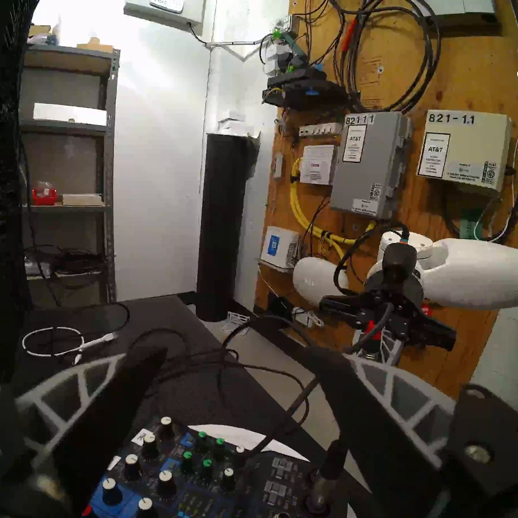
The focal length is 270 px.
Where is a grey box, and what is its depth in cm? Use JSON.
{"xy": [370, 161], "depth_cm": 92.0}
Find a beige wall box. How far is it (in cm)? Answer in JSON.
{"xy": [465, 146], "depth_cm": 67.3}
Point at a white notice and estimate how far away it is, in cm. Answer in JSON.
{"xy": [435, 148], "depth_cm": 74.9}
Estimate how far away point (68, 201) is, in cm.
123.3
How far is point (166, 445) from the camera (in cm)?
23.1
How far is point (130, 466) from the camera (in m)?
0.192
